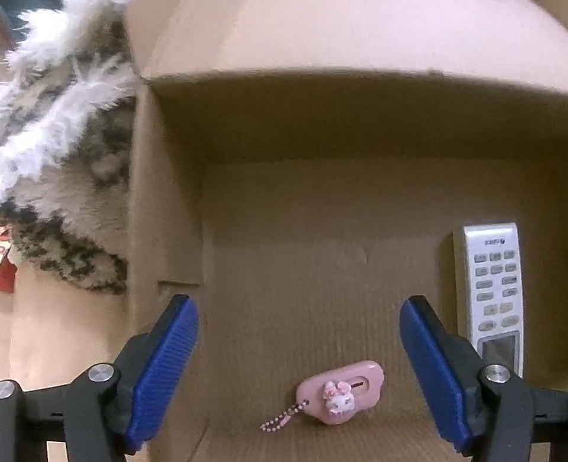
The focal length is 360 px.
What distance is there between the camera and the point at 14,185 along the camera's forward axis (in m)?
0.19

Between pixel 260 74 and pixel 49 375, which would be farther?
pixel 49 375

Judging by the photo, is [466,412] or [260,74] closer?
[466,412]

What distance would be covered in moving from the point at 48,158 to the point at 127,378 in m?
0.18

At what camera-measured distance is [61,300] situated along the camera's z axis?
0.796ft

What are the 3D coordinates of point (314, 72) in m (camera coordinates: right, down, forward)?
(0.012, -0.063, 0.136)

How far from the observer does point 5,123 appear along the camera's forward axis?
23.1cm

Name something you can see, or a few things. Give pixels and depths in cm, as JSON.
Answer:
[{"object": "pink bunny keychain", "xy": [343, 397], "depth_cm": 19.5}]

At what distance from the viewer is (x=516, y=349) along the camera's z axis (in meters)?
0.20

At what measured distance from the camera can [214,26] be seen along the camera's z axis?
155mm

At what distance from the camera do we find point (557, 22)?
0.18 meters

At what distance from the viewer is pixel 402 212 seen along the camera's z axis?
23.0 centimetres

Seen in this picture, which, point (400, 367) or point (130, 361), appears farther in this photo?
point (400, 367)

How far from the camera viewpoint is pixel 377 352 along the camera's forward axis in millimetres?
216

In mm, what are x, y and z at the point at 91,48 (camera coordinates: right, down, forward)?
(-132, -120, 198)

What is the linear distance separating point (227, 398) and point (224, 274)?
0.08m

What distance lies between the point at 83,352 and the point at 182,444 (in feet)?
0.39

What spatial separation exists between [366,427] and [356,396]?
0.02m
